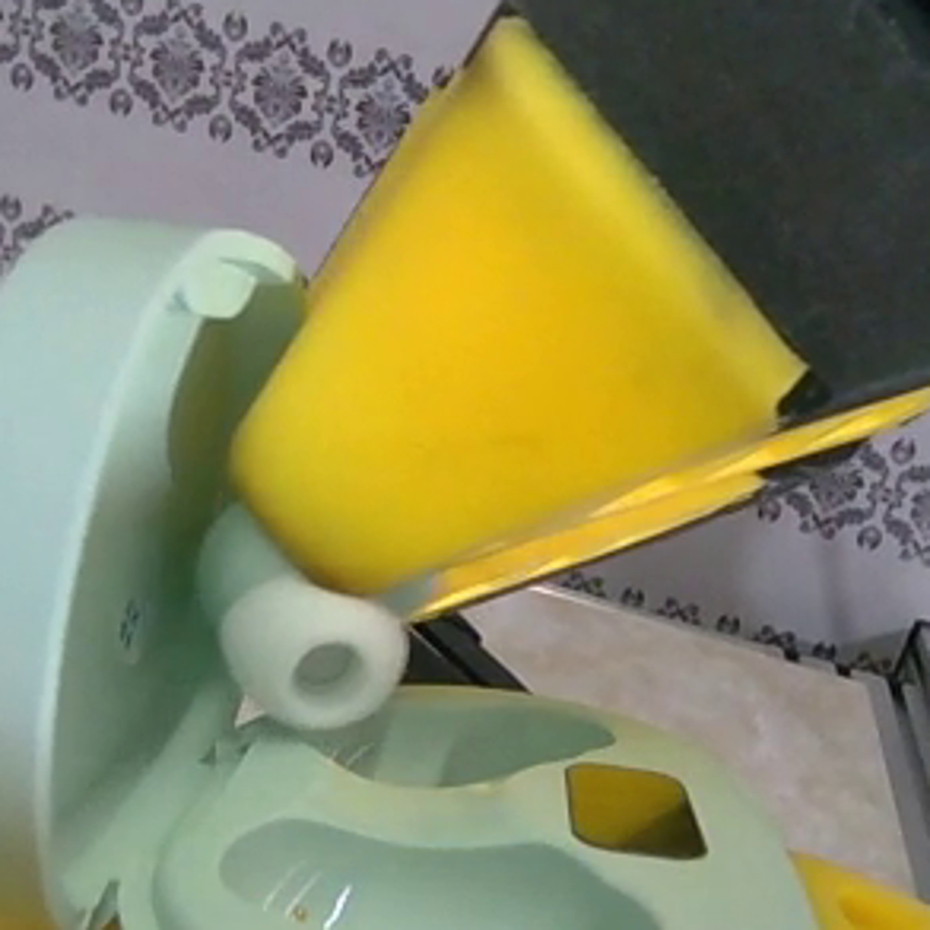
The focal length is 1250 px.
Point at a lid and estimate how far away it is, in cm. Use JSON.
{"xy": [65, 696], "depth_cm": 6.1}
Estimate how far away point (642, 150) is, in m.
0.087
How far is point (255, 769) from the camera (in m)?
0.081
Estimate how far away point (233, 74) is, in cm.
68.4
